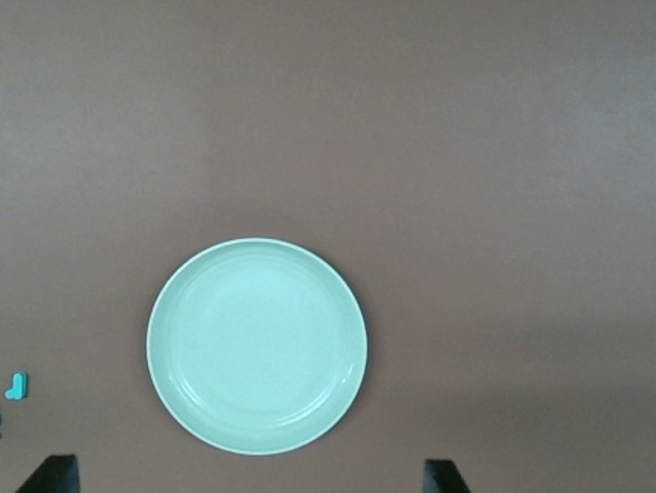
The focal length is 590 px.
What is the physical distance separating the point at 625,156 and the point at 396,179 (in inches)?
8.12

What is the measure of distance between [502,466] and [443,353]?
124 millimetres

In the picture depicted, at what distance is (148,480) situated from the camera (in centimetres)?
55.3

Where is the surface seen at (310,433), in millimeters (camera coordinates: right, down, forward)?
(-16, 172, 533)

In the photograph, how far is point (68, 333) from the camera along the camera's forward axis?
54.3 centimetres

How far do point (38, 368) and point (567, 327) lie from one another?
1.647ft

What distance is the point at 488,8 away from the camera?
0.531 metres

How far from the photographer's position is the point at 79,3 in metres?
0.523

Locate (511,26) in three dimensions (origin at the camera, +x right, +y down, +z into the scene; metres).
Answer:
(0.163, -0.196, 0.532)

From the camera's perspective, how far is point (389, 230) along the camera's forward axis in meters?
0.542

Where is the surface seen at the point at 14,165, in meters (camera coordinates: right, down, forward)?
(-0.294, -0.076, 0.531)

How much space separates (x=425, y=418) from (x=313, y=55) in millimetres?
351

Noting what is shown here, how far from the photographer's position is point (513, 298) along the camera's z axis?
0.548m

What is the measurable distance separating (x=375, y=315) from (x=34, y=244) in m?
0.328

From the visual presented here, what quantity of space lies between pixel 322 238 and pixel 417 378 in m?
0.159

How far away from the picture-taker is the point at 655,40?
536mm

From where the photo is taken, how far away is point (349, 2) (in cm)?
52.8

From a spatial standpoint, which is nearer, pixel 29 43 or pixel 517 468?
pixel 29 43

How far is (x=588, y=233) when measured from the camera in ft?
1.791
